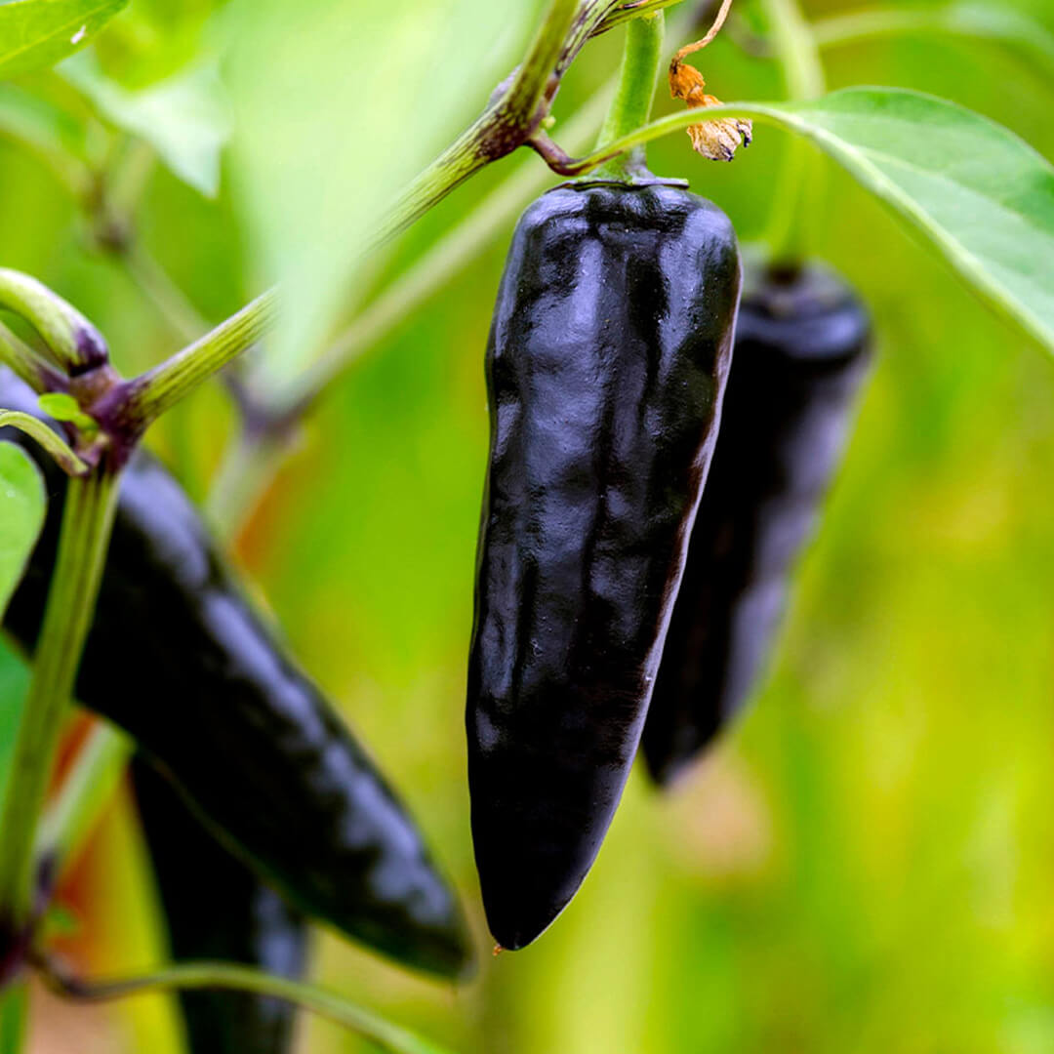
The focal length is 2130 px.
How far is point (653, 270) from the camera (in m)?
0.23
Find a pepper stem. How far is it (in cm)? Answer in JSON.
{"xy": [633, 100], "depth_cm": 24.0}
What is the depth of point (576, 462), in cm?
22.5
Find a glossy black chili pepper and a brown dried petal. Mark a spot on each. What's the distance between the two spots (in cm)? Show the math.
Glossy black chili pepper: at (583, 517), depth ≈ 22.7 cm
Brown dried petal: at (709, 131), depth ≈ 23.6 cm
Gap in the image plane ≈ 4.5 cm
Depth gap = 23.6 - 22.7 = 0.9 cm
Distance = √(gap in the image plane² + depth gap²) = √(4.5² + 0.9²) = 4.6 cm
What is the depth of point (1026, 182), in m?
0.21
